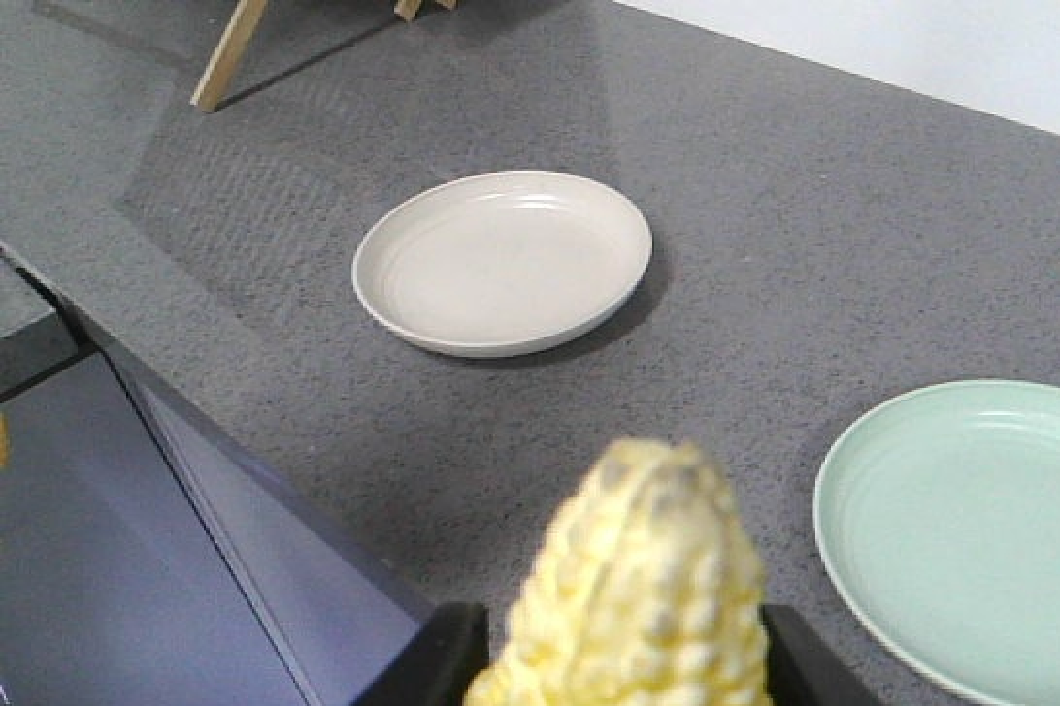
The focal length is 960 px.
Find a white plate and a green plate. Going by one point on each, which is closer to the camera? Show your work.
White plate: at (501, 262), depth ≈ 65.8 cm
Green plate: at (1020, 534), depth ≈ 46.8 cm
Depths: 46.8 < 65.8
Closer to the camera: green plate
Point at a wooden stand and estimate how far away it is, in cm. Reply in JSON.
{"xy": [218, 82], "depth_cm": 84.6}
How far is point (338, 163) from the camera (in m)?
0.781
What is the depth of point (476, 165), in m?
0.764
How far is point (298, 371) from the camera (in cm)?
60.3
